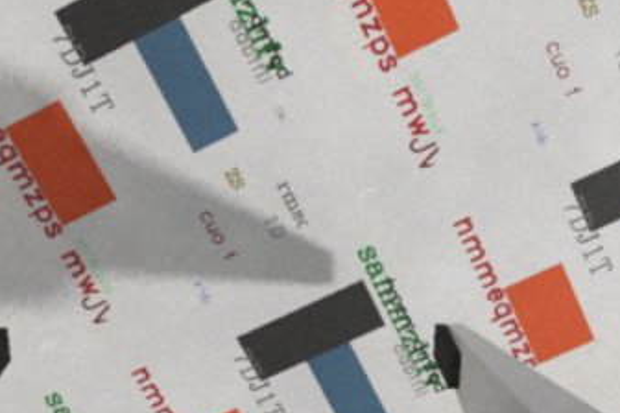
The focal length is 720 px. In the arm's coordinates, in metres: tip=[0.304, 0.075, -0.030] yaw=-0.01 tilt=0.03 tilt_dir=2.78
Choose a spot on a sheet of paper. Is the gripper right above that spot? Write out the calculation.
Sheet of paper: pixel (266, 28)
Spot straight below the gripper: (232, 293)
Gap right in the image ~ 0.009 m
Gap up in the image ~ 0.064 m
Image right, in the arm's axes = (cos(yaw), sin(yaw)) = (cos(-0.01), sin(-0.01)) = (1.000, -0.010)
Image up, in the arm's axes = (-sin(yaw), cos(yaw)) = (0.010, 1.000)
Move = gap right * image right + gap up * image up = 0.009 * (1.000, -0.010) + 0.064 * (0.010, 1.000) = (0.010, 0.064) m
Target = tip + move = (0.304, 0.075) + (0.010, 0.064) = (0.314, 0.139) m
Distance to move = sqrt(0.010**2 + 0.064**2) = 0.065 m
Lined up (within 0.02 m)? 0.065 >= 0.02, so no
